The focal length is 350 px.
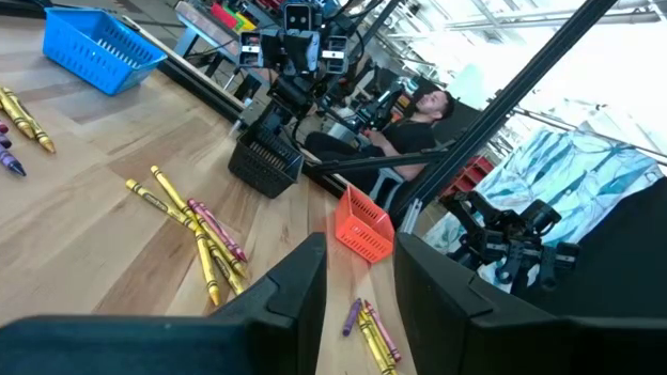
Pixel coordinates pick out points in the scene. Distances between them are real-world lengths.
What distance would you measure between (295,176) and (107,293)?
1.143ft

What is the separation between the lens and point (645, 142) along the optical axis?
2.879 meters

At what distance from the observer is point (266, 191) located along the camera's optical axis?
21.63 inches

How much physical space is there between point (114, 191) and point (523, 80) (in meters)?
0.729

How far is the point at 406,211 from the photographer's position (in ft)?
2.623

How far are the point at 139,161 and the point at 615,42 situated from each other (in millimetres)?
3931

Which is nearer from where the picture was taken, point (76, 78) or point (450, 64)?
point (76, 78)

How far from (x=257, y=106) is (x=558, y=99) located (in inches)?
140.17

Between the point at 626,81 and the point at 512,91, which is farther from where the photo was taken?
the point at 626,81

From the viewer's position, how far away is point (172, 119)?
0.550 m

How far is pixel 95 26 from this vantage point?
53.0 cm

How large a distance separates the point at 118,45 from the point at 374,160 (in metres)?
0.514

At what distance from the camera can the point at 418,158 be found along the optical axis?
75.0cm

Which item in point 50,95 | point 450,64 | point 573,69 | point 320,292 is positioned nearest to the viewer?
point 320,292

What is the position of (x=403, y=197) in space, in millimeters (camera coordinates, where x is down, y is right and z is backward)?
(23, 163, -805)

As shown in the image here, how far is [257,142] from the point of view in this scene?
65.9 centimetres

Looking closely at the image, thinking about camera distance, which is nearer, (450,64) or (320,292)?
(320,292)

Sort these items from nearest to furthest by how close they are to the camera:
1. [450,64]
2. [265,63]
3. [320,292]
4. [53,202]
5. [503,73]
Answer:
[320,292], [53,202], [265,63], [503,73], [450,64]

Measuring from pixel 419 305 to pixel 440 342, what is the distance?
0.037 feet

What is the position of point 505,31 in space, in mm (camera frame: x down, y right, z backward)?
(-1741, 1914, -3840)

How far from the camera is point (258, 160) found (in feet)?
1.724

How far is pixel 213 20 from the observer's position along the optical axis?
1.634 metres

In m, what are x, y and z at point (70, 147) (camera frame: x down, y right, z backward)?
(-0.040, -0.265, -0.344)
